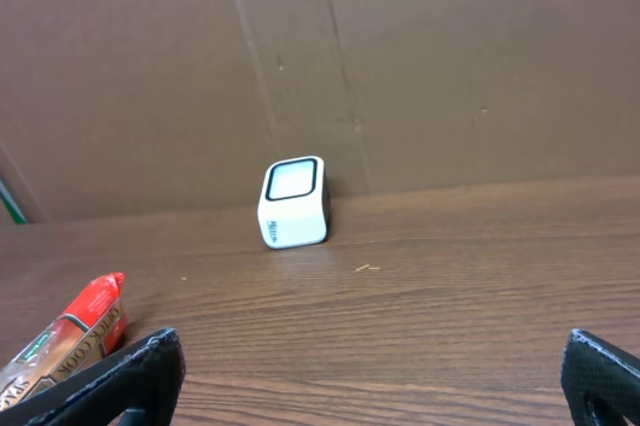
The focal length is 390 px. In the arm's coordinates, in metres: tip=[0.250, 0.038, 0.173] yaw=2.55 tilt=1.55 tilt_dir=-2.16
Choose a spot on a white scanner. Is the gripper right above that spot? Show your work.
White scanner: at (292, 202)
Spot straight below the gripper: below the picture
Offset right in the picture ≈ -0.130 m
Offset up in the picture ≈ 0.404 m
Picture right, in the arm's axes = (cos(yaw), sin(yaw)) = (cos(2.55), sin(2.55)) = (-0.830, 0.558)
Picture up, in the arm's axes = (-sin(yaw), cos(yaw)) = (-0.558, -0.830)
Move = offset right × picture right + offset up × picture up = -0.130 × (-0.830, 0.558) + 0.404 × (-0.558, -0.830) = (-0.118, -0.408) m
New position = tip + move = (0.250, 0.038) + (-0.118, -0.408) = (0.132, -0.370) m
Length of the move = √((-0.118)² + (-0.408)²) = 0.425 m
Lined up (within 0.02 m)? 0.425 ≥ 0.02, so no
